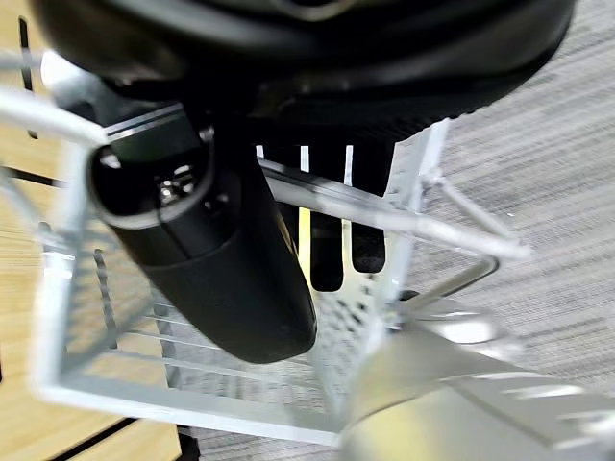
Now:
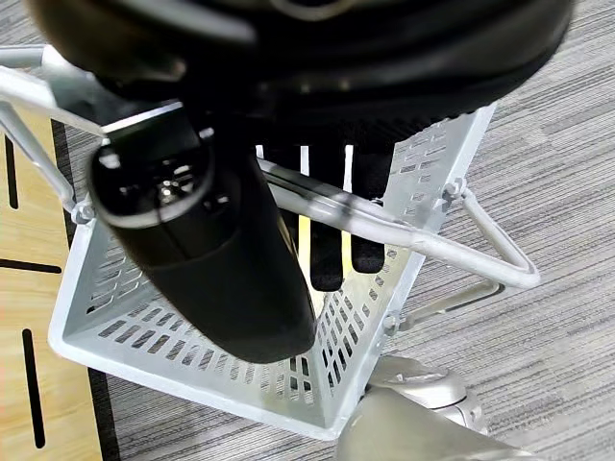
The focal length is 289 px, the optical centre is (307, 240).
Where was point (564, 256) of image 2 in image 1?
out of view
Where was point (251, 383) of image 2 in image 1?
hidden
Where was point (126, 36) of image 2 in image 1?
on the gripper
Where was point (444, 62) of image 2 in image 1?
on the gripper
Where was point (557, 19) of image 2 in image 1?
on the gripper
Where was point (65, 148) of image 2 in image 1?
hidden
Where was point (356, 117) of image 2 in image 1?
on the gripper
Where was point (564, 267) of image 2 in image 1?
out of view
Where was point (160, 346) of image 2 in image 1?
hidden
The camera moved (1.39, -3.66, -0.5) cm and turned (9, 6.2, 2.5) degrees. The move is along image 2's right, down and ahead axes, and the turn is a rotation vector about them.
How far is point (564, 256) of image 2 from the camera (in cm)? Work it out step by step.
Same point in image 1: out of view, so can't triangulate
Estimated depth ≈ 62.5 cm
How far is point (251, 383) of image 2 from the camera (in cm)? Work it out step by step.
Same point in image 1: hidden, so can't triangulate
Estimated depth ≈ 27.1 cm
